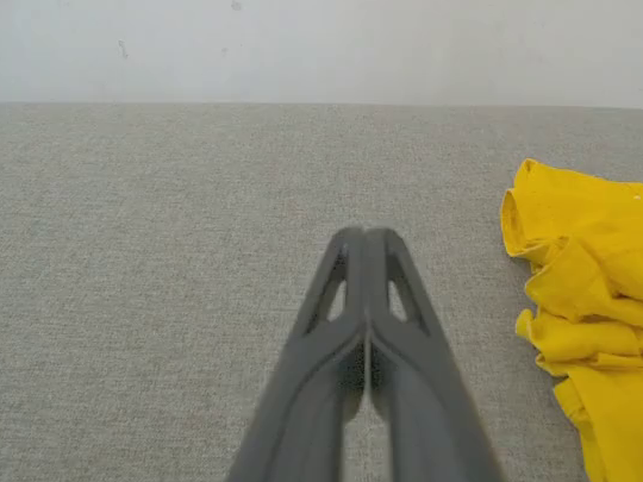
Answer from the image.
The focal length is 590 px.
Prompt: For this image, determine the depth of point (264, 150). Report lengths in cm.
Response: 39.9 cm

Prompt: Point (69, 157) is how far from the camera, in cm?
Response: 39.6 cm

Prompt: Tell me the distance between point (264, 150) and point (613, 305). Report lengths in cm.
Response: 24.5 cm

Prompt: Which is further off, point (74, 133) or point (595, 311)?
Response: point (74, 133)

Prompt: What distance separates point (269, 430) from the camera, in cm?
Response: 6.8 cm

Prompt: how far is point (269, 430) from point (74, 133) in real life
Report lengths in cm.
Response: 41.3 cm

